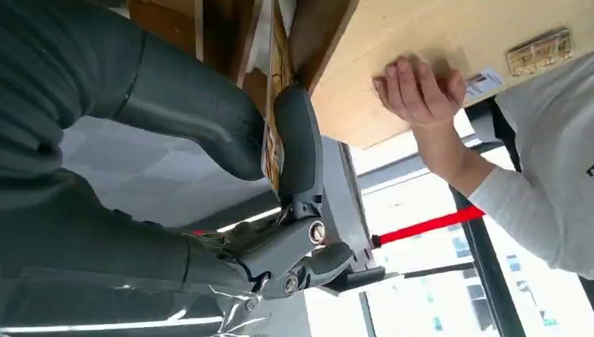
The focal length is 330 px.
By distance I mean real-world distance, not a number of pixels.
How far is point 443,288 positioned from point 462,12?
12.186 feet

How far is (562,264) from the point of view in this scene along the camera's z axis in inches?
25.68

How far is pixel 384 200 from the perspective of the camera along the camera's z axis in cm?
415.9

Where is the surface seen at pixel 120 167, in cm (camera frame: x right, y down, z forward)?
(-127.4, -0.5, 235.2)

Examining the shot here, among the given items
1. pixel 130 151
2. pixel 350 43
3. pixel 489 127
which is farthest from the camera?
pixel 130 151

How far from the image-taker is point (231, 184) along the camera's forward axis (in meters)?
3.20

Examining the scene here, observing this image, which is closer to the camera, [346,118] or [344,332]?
[346,118]

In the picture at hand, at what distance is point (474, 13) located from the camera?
0.36 metres

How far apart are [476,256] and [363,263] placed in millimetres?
2394

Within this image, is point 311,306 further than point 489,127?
Yes

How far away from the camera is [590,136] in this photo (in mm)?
631

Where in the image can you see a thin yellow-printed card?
(276, 147)

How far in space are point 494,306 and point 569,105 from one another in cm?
294.9

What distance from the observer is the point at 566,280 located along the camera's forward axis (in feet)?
9.31

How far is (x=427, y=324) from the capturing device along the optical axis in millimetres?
3528

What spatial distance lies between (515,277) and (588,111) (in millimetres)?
3051

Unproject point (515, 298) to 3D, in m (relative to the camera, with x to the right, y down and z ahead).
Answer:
(2.007, 1.193, 3.032)

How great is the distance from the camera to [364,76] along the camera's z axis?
439 mm
